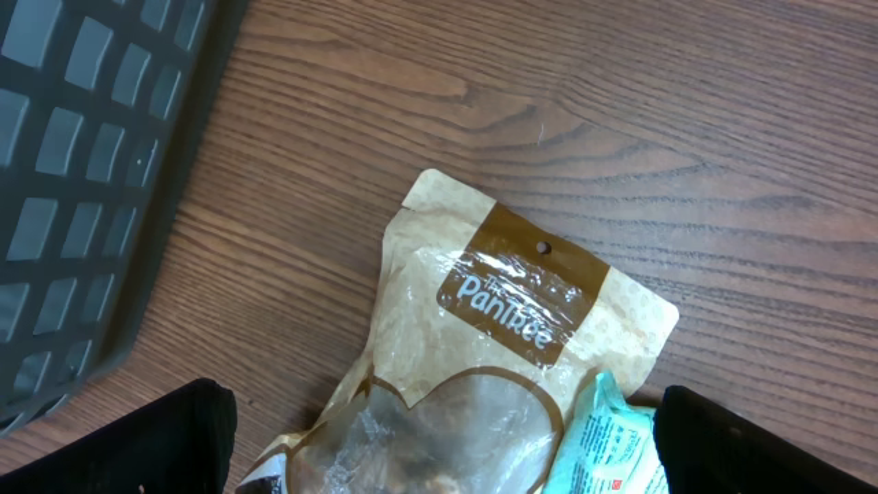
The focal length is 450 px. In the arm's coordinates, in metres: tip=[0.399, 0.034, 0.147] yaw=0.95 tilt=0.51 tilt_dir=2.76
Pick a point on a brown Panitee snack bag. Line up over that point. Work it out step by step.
Brown Panitee snack bag: at (508, 316)
Where the gripper would land: (471, 326)
Offset right in the picture ≈ 0.018 m
Offset up in the picture ≈ 0.006 m
Picture right, in the arm's axes = (cos(yaw), sin(yaw)) = (cos(0.95), sin(0.95)) = (0.582, 0.813)
Picture up, in the arm's axes = (-sin(yaw), cos(yaw)) = (-0.813, 0.582)
Move = offset right × picture right + offset up × picture up = 0.018 × (0.582, 0.813) + 0.006 × (-0.813, 0.582) = (0.006, 0.018) m
Target = tip + move = (0.399, 0.034) + (0.006, 0.018) = (0.405, 0.052) m
Length of the move = √(0.006² + 0.018²) = 0.019 m
Lined up before moving (within 0.02 m)? 0.019 < 0.02, so yes
